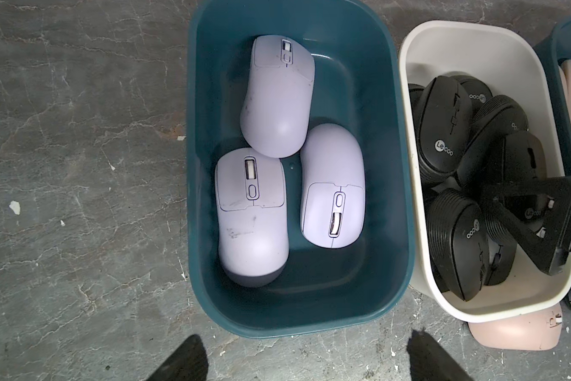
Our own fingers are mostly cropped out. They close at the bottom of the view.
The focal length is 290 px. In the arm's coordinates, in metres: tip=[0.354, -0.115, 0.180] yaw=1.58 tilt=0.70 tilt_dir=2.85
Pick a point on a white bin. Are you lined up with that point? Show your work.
White bin: pixel (416, 135)
Where the gripper would land, going straight down: (264, 292)
Gap right in the image ≈ 0.123 m
Gap up in the image ≈ 0.125 m
Image right, in the arm's axes = (cos(yaw), sin(yaw)) = (cos(1.58), sin(1.58)) = (-0.009, 1.000)
Image up, in the arm's axes = (-sin(yaw), cos(yaw)) = (-1.000, -0.009)
Move = gap right * image right + gap up * image up = 0.123 * (-0.009, 1.000) + 0.125 * (-1.000, -0.009) = (-0.126, 0.122) m
Goal = tip + move = (0.354, -0.115) + (-0.126, 0.122) = (0.228, 0.007) m
Length of the move = sqrt((-0.126)^2 + 0.122^2) = 0.175 m
Lined up (within 0.02 m)? 0.175 >= 0.02, so no
